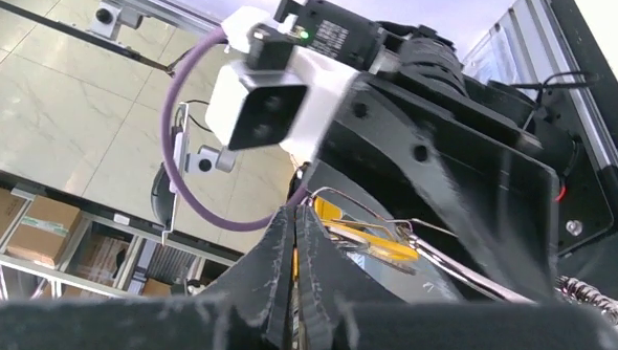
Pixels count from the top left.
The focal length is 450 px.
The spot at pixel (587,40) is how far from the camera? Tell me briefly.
The camera is 1.7 ft from the spot at pixel (587,40).
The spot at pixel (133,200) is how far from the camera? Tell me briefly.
The camera is 8.2 ft from the spot at pixel (133,200).
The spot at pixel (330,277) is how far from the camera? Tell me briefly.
The camera is 0.3 ft from the spot at pixel (330,277).
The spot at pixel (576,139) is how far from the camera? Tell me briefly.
The camera is 1.5 ft from the spot at pixel (576,139).
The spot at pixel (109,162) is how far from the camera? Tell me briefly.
The camera is 8.4 ft from the spot at pixel (109,162).
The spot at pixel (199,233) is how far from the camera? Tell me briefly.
The camera is 8.7 ft from the spot at pixel (199,233).
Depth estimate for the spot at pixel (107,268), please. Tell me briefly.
The spot at pixel (107,268) sits about 8.0 ft away.
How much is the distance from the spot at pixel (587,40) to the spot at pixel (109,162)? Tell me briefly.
Approximately 8.2 ft.
